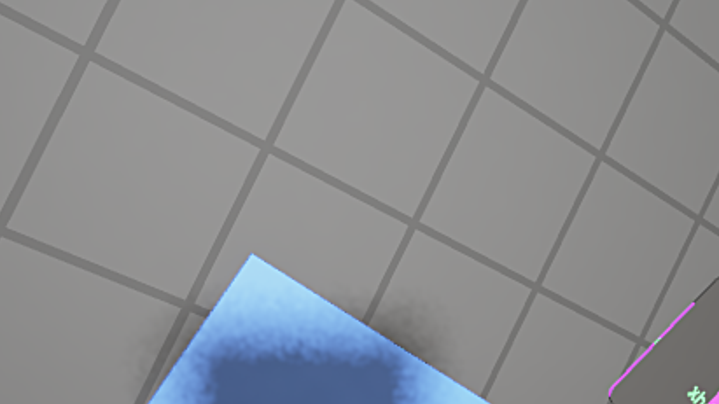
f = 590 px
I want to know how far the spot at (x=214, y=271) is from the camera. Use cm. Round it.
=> 14 cm.
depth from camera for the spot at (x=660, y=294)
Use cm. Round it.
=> 17 cm.
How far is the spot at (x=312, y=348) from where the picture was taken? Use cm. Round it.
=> 14 cm.
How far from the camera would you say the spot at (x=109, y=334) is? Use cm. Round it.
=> 13 cm.
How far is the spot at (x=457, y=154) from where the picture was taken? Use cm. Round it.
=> 15 cm.
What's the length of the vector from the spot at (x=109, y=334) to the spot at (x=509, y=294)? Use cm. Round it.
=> 10 cm.
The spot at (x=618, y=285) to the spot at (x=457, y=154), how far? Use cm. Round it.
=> 6 cm.
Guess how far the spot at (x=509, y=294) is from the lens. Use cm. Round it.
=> 16 cm.
